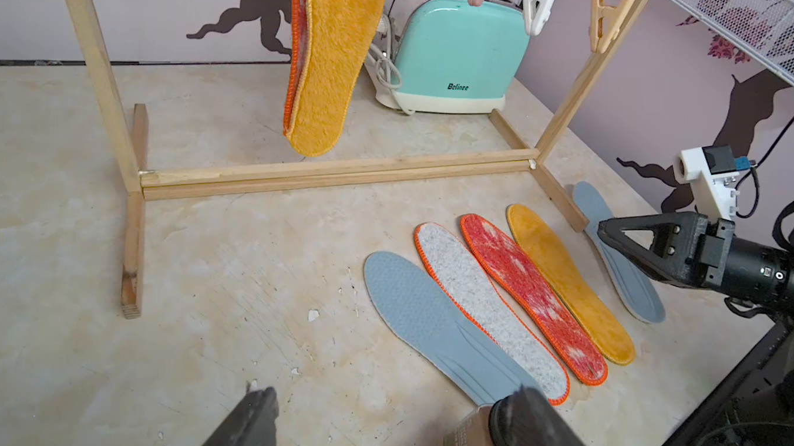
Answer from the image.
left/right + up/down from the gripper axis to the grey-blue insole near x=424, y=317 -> It's 4.1 cm to the right and 22.7 cm down in the gripper's frame.
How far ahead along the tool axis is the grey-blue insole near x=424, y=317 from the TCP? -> 26.6 cm in the pointing direction.
